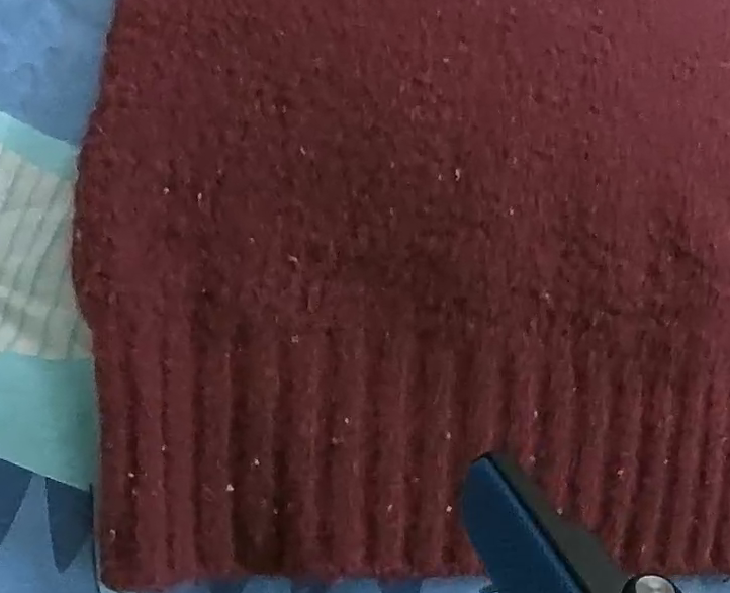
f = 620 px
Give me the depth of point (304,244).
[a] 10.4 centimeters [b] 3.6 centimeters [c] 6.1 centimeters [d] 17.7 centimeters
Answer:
d
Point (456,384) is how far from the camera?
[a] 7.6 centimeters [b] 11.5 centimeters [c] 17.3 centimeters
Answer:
c
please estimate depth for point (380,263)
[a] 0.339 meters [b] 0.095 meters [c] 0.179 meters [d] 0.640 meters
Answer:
c
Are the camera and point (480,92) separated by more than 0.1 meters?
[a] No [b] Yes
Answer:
b
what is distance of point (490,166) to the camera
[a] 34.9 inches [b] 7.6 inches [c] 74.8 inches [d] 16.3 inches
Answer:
b
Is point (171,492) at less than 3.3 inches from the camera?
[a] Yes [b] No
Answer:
b
